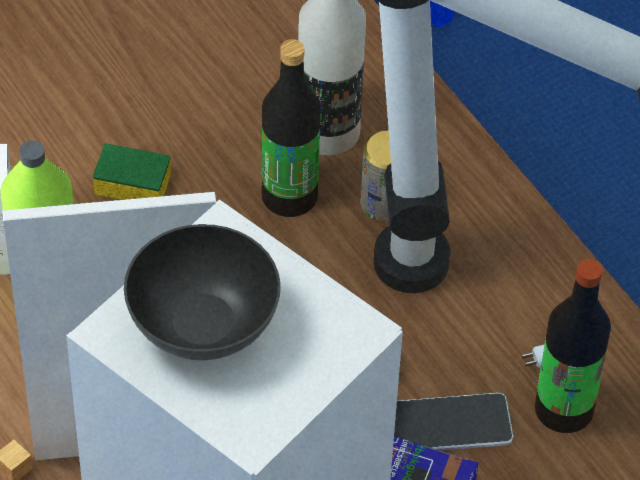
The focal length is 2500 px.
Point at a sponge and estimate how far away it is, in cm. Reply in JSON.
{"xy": [131, 173], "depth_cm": 335.3}
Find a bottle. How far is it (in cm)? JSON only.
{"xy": [574, 355], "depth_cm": 303.0}
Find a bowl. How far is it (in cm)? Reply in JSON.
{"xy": [202, 291], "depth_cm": 267.0}
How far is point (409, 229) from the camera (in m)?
3.191
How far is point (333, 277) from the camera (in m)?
3.307
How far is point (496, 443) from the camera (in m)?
3.150
